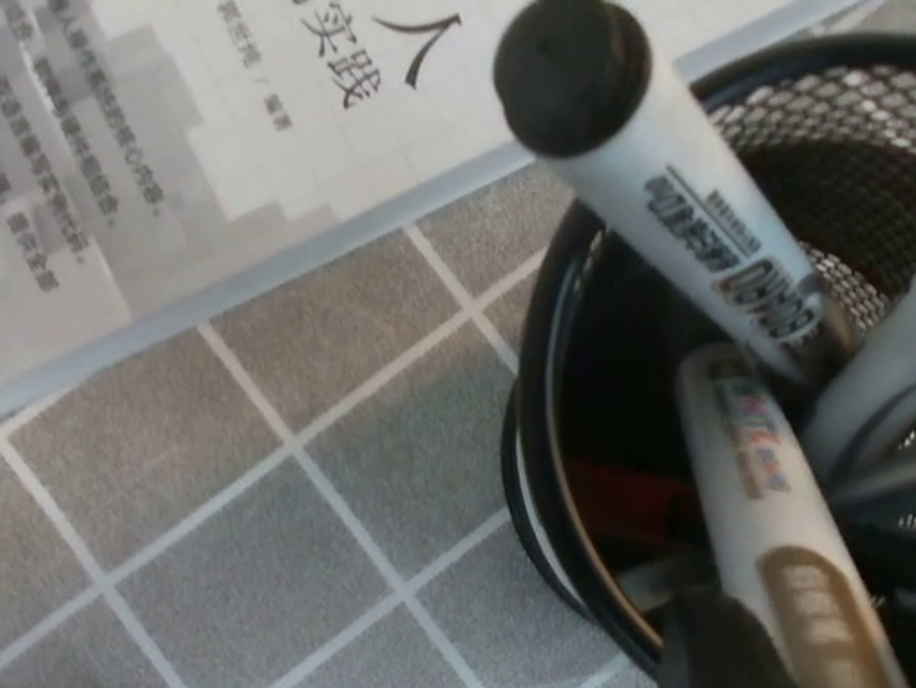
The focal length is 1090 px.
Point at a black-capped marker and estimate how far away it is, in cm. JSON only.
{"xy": [667, 163], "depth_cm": 11.3}
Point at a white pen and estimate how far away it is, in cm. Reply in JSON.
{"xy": [793, 580], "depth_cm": 12.9}
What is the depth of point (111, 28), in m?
0.216
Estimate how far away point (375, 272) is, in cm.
23.7
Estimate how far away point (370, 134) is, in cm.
21.7
